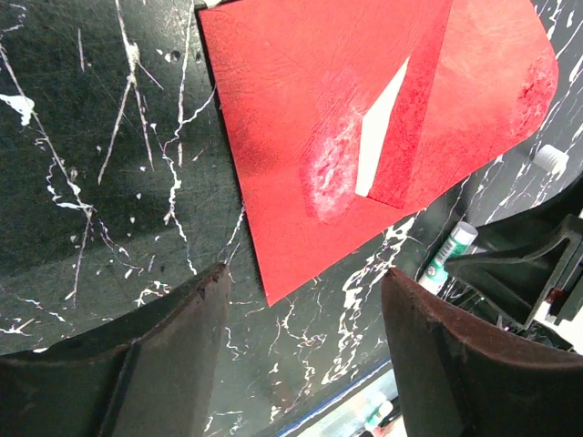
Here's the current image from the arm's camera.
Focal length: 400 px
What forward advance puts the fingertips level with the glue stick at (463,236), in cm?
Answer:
13.3
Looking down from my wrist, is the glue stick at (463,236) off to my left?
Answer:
no
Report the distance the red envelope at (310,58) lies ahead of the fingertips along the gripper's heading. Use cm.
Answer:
5.3
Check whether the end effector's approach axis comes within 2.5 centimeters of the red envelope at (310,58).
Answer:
no
